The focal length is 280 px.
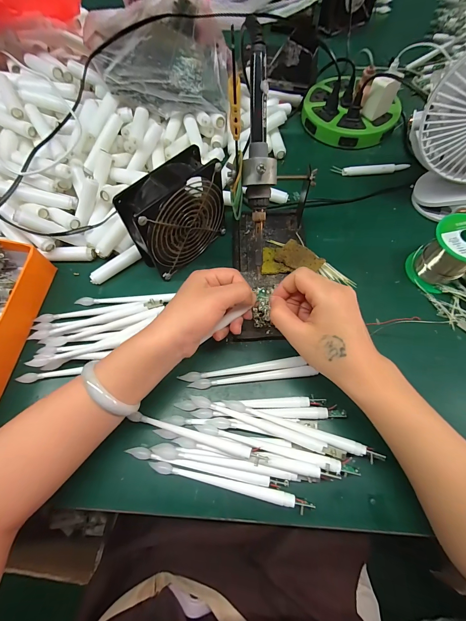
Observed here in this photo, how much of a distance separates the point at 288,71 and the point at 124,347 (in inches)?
23.60

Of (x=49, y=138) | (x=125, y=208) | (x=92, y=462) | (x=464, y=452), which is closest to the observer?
(x=464, y=452)

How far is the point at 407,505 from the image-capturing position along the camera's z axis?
25.7 cm

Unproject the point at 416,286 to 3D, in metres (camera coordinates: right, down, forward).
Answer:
(0.242, -0.032, 0.368)

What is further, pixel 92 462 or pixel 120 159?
pixel 120 159

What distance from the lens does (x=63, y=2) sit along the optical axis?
52.1 cm

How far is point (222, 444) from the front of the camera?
0.900 feet

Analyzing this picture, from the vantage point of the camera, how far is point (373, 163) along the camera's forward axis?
18.38 inches

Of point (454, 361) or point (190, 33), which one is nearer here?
point (454, 361)

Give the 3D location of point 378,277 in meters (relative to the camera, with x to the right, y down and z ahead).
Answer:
(0.195, -0.044, 0.374)

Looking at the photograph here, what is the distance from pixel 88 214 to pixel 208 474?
0.364 m

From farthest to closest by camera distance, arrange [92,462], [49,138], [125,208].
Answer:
[49,138] > [125,208] > [92,462]

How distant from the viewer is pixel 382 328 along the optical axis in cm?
34.8

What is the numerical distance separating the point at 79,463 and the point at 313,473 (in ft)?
0.720

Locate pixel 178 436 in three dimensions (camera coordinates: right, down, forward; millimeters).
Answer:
(-56, 130, 288)

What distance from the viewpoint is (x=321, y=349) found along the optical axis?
0.804 feet

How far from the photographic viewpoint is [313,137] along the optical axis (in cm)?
50.7

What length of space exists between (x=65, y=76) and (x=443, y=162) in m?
0.554

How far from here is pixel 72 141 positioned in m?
0.395

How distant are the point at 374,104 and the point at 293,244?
30.1 centimetres

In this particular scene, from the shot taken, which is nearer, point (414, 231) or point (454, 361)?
point (454, 361)

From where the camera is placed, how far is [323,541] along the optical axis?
0.377 m

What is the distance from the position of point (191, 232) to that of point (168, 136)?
8.39 inches
